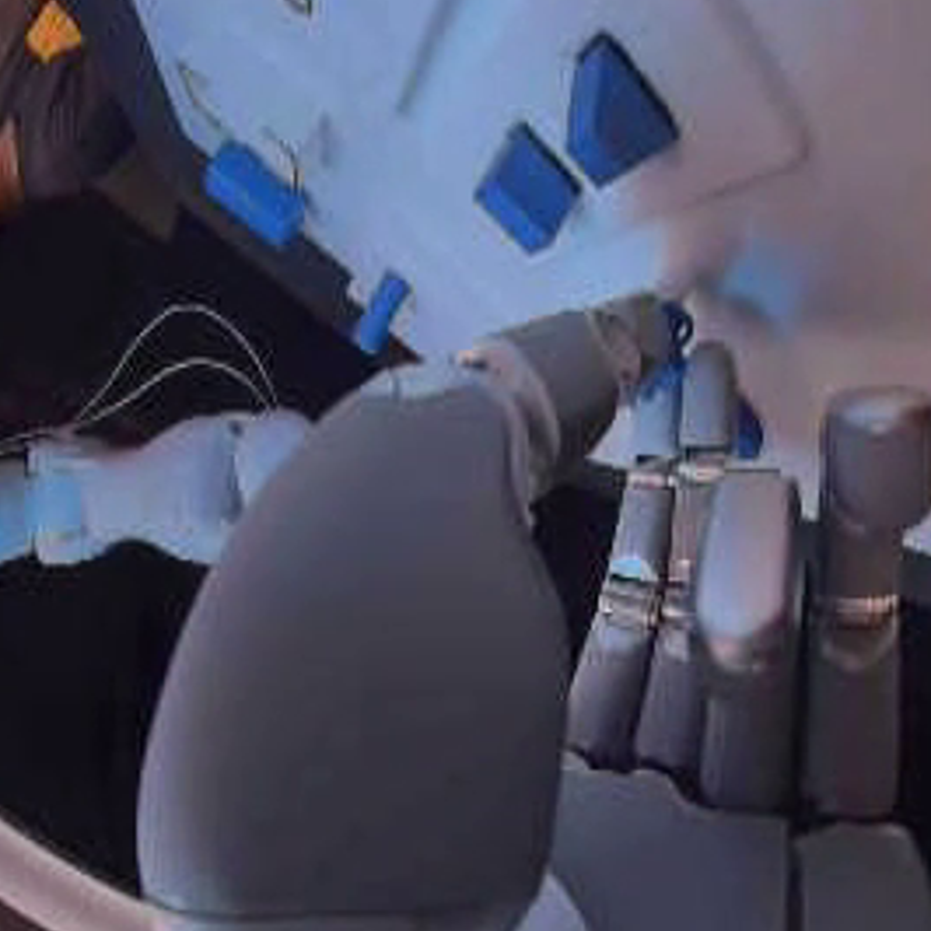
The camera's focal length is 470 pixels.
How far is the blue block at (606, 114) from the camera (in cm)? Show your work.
True size ≈ 1.9 cm
Opposite edges: (575, 74), (641, 160)
Apparent size = sqrt((641 - 575)^2 + (160 - 74)^2) = 108 px
Distance from the camera = focal length * true size / apparent size = 470 * 1.9 / 108 = 8.3 cm
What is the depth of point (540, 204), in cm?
11.2
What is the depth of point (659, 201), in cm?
10.6
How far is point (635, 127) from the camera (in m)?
0.08
